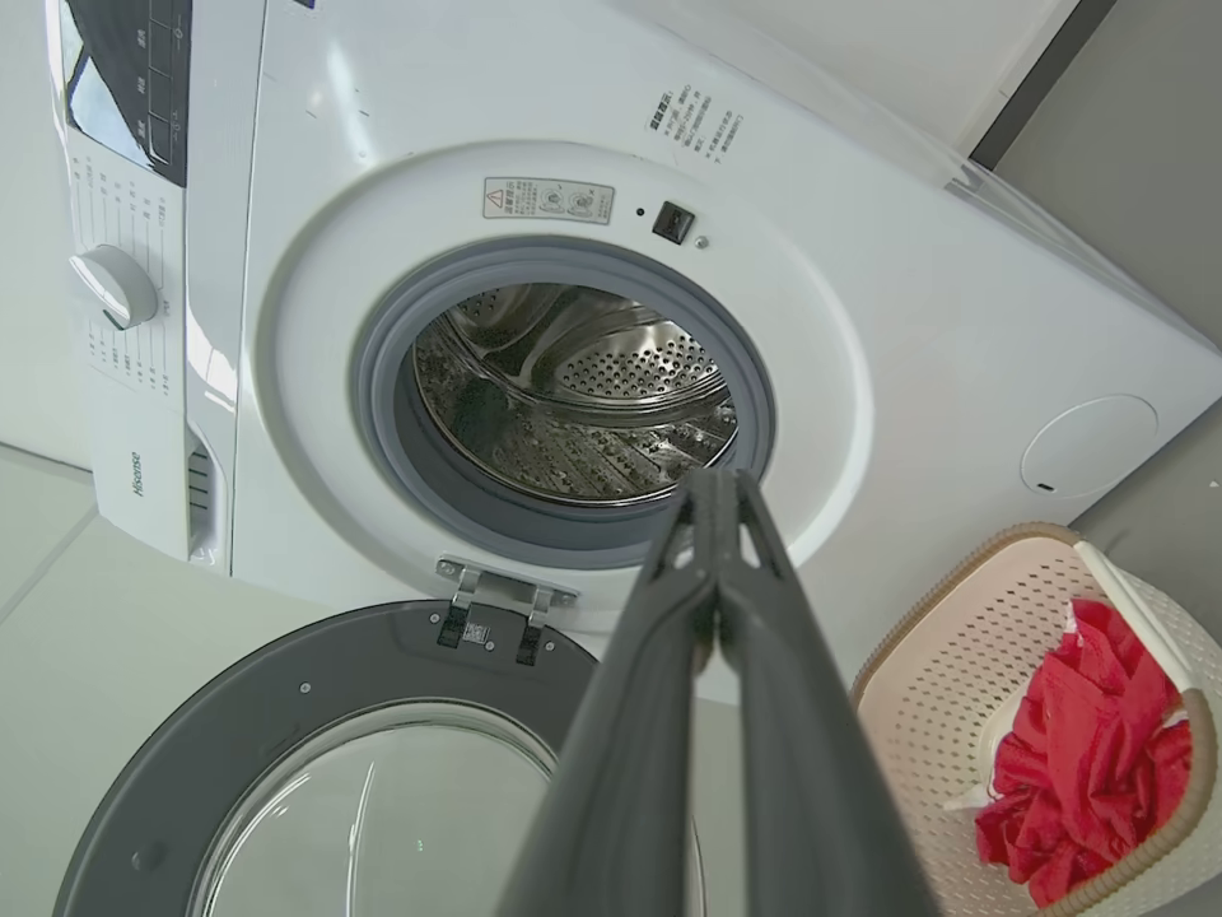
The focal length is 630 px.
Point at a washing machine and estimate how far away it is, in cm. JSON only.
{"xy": [522, 259], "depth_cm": 42.3}
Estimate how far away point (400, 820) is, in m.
0.494
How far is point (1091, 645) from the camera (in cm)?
49.7
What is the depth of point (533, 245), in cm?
41.8
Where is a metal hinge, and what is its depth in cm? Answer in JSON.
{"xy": [488, 587], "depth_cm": 63.3}
